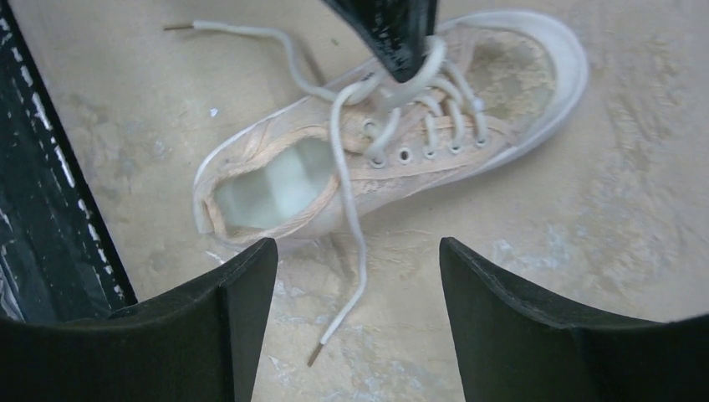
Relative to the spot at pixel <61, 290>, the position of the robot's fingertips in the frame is higher.
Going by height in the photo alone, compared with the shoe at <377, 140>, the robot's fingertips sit lower.
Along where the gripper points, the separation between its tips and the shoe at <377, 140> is 5.5 cm.
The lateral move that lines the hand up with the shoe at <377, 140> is 1.0 cm right.
